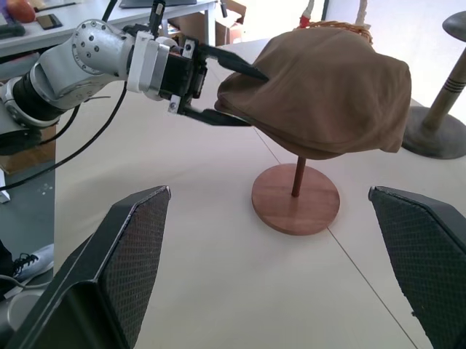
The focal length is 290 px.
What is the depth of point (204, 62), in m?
0.308
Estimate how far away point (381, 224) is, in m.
0.100
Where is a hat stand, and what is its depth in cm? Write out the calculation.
Position in the image: (295, 198)
Edges: (263, 172), (327, 226)
Span in the image = √((327 − 263)² + (226 − 172)²) = 84 px
Actual span ≈ 13.2 cm
Depth = focal length × actual span ÷ span in the image = 290 × 13.2 ÷ 84 = 45.6 cm
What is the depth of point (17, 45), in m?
1.002
